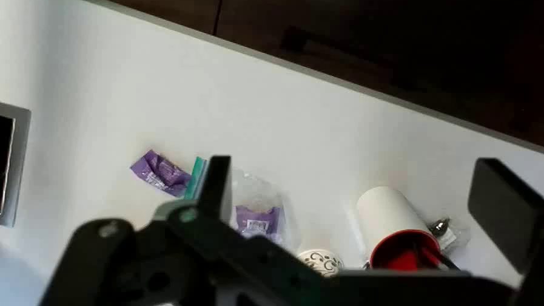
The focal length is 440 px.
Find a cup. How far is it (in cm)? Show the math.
Position in the image: (387, 237)
Endpoints: (362, 238), (423, 222)
Apparent size = sqrt((423 - 362)^2 + (238 - 222)^2) = 63 px
Actual size: about 8.1 cm
Distance = focal length * actual size / apparent size = 440 * 8.1 / 63 = 56.6 cm
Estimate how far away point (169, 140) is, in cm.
58.4
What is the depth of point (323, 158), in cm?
61.0
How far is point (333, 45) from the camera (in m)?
1.511
